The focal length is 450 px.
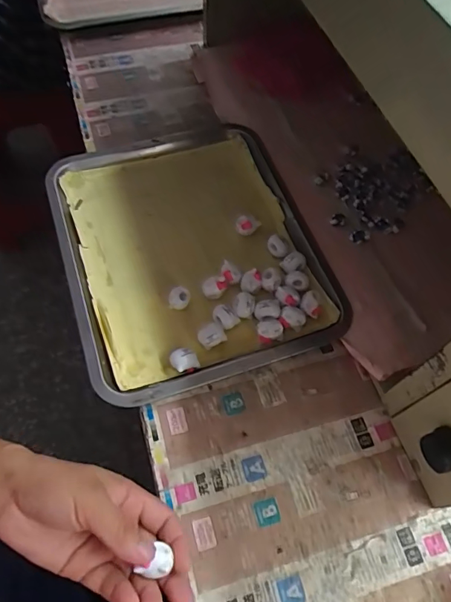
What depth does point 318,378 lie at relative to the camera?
436 mm

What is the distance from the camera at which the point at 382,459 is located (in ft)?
1.324

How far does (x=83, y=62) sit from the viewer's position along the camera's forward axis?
661 millimetres

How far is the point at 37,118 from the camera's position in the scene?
42.39 inches

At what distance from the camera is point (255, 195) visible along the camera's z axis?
521 mm

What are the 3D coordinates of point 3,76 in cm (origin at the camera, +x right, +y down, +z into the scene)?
(-44.5, -45.1, 90.5)

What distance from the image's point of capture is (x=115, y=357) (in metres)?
0.430

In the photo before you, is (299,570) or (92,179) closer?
(299,570)

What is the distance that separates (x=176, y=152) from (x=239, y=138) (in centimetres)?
8.2

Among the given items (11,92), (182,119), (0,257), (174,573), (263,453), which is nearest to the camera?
(174,573)

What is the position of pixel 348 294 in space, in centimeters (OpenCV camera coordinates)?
(13.0, -0.7, 47.6)

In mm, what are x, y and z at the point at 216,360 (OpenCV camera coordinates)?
(-9, 58, 441)

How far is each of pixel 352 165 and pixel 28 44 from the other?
0.759 meters

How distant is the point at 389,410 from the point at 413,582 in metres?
0.136

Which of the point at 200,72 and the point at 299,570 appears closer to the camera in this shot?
the point at 299,570

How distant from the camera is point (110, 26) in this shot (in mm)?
709

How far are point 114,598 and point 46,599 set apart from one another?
0.794ft

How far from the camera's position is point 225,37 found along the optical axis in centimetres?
71.0

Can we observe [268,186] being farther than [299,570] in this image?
Yes

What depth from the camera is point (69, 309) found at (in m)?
1.274

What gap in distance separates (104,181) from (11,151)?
0.839 meters

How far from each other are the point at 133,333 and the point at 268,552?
0.229 meters

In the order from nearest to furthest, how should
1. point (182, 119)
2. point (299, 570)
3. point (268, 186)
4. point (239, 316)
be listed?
point (299, 570), point (239, 316), point (268, 186), point (182, 119)
